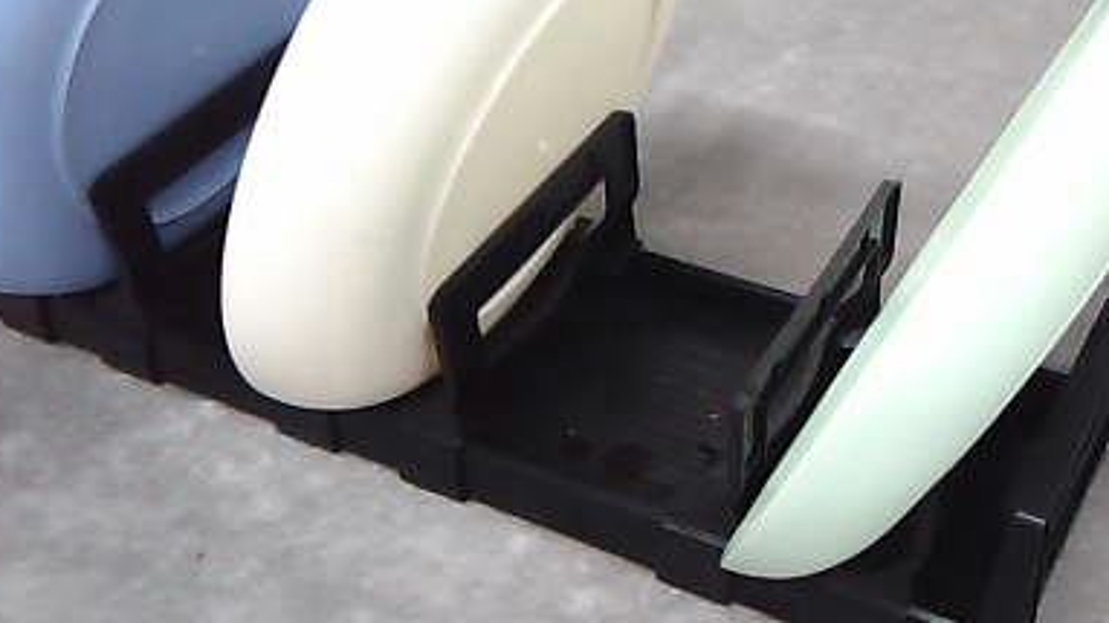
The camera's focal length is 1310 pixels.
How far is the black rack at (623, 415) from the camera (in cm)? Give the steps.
Physical size ≈ 12.9 cm
Edges: (478, 500), (629, 117)
Size in pixels = √((629 - 478)² + (500 - 117)²) = 412 px
Distance = focal length × physical size / size in pixels = 1310 × 12.9 / 412 = 41.0 cm
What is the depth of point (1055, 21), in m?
0.58
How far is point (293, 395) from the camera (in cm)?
35.1
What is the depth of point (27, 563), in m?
0.39
